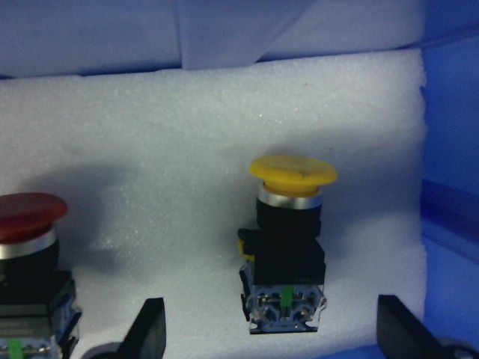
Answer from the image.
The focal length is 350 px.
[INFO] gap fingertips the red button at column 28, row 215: 110 mm
